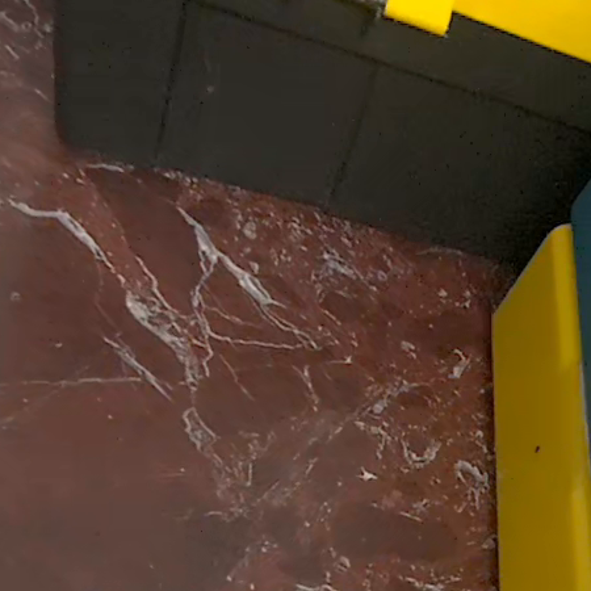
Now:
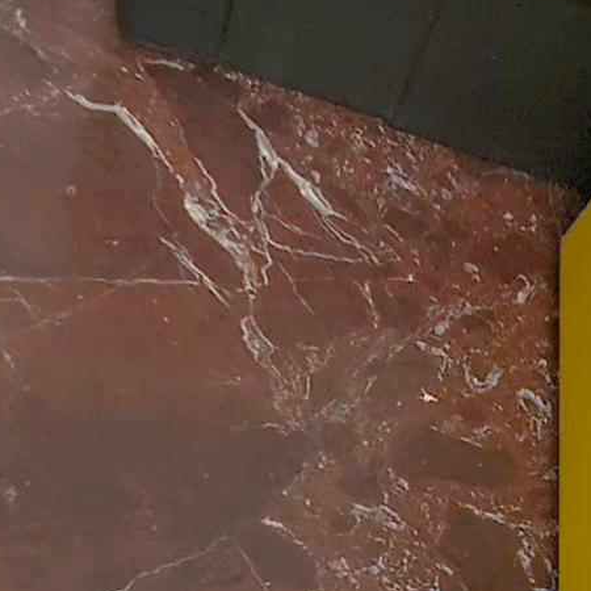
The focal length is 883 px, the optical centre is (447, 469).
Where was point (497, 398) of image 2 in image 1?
[435, 472]
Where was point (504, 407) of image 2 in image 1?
[443, 480]
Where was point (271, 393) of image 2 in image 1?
[214, 481]
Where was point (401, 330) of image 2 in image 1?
[340, 411]
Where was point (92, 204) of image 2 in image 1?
[36, 308]
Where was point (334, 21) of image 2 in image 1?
[264, 125]
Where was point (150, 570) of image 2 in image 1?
out of view
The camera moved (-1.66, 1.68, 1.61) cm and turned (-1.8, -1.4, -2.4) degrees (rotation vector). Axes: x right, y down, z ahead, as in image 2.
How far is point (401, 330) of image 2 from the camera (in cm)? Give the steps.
In image 1: (340, 411)
Lens distortion: small, but non-square pixels can throw off triangulation
Depth by eye ≈ 36.1 cm
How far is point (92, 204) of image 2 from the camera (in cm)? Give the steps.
In image 1: (36, 308)
Lens distortion: small, but non-square pixels can throw off triangulation
Depth by eye ≈ 32.8 cm
